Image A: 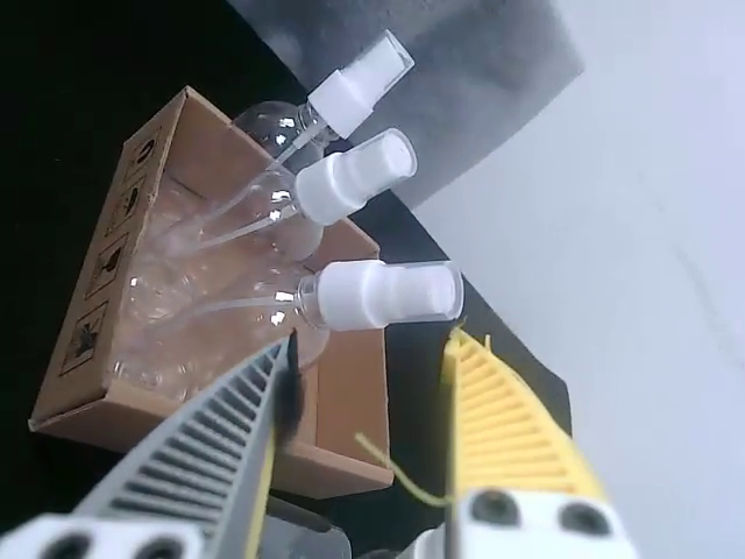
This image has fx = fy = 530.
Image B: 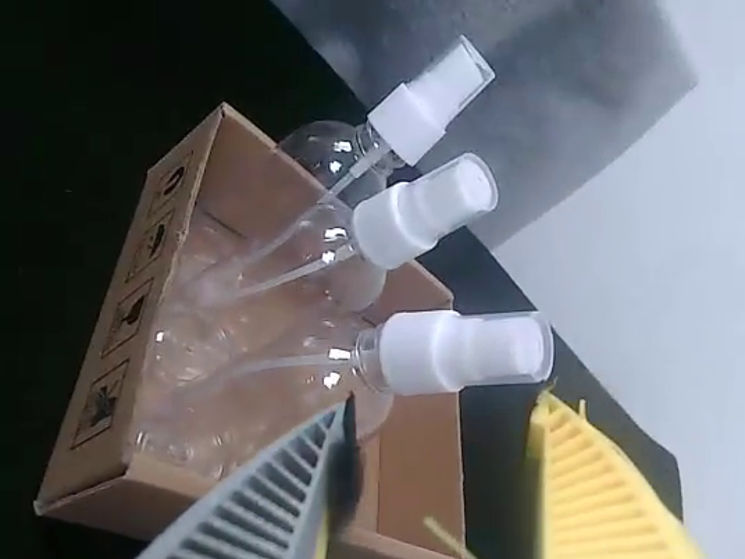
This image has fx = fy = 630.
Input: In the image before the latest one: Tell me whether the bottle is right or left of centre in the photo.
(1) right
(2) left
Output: (2) left
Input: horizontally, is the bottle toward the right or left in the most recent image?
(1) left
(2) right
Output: (1) left
